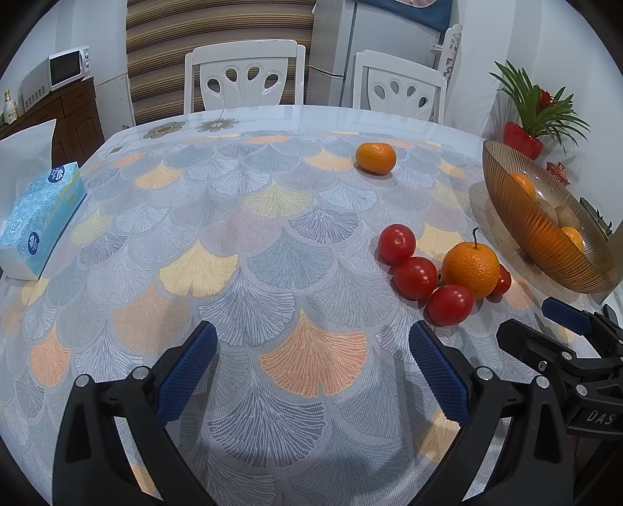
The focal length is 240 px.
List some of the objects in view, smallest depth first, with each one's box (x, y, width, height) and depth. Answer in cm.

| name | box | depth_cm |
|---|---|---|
| red tomato | [426, 285, 47, 41] | 12.3 |
| red tomato | [393, 257, 44, 43] | 13.9 |
| red tomato | [489, 264, 23, 33] | 14.4 |
| red tomato | [378, 224, 38, 41] | 15.0 |
| white chair | [184, 40, 121, 74] | 54.2 |
| white chair | [353, 50, 94, 74] | 62.9 |

